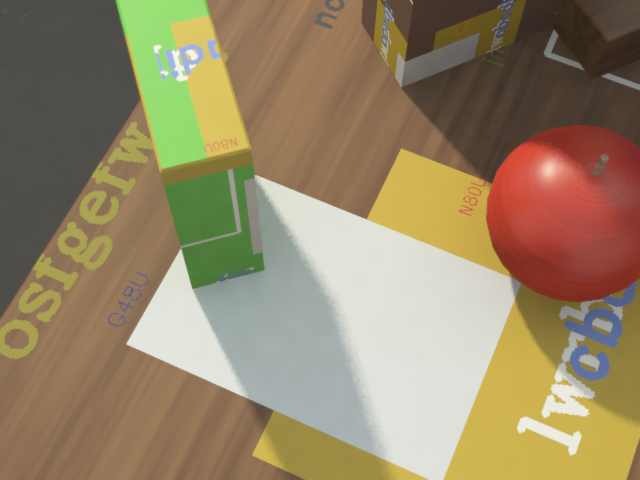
By my estimate, the spot at pixel (514, 252) is 13.5 in from the camera.
The box near (196, 136) sits 11.8 in from the camera.
The spot at pixel (535, 221) lies at roughly 13.1 in from the camera.
Seen from the camera, the spot at pixel (171, 308) lies at a depth of 14.6 in.
